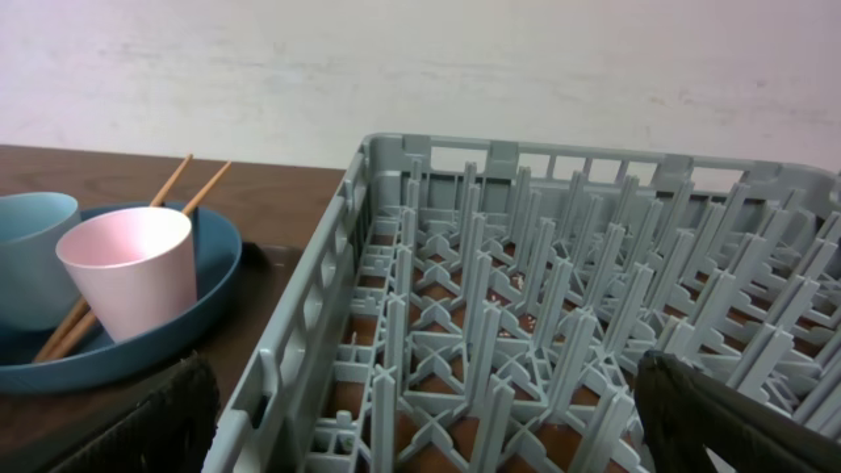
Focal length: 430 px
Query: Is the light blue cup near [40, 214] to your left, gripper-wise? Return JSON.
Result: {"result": true}
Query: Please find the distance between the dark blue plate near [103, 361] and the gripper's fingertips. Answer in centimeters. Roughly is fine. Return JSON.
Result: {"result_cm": 25}
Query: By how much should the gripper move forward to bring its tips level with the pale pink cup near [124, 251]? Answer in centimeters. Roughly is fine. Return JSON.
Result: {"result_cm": 20}
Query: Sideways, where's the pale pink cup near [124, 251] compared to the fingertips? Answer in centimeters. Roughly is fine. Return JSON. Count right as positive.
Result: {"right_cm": -21}
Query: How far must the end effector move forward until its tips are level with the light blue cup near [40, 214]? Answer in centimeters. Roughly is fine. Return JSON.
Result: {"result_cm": 22}
